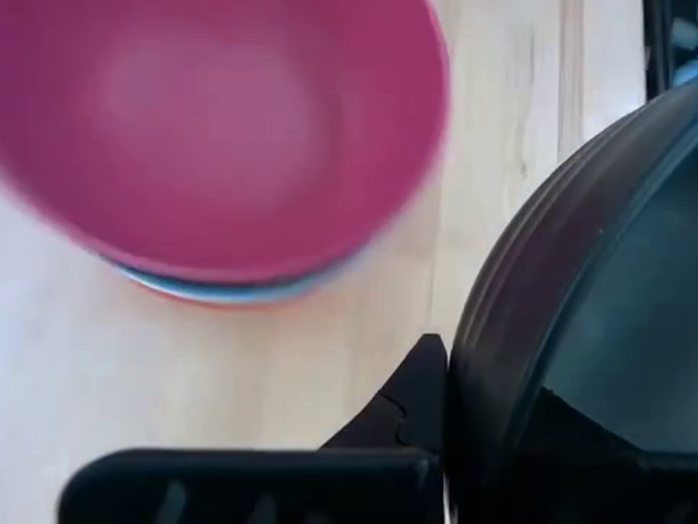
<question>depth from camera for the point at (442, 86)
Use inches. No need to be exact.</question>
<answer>7 in</answer>
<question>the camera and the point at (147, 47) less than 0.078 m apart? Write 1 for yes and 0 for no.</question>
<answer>0</answer>
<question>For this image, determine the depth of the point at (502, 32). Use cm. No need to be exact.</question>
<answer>38 cm</answer>
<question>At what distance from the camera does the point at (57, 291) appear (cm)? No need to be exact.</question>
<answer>26 cm</answer>
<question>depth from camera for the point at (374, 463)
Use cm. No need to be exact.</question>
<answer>3 cm</answer>
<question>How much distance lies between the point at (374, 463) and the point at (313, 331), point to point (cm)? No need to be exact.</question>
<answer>25 cm</answer>
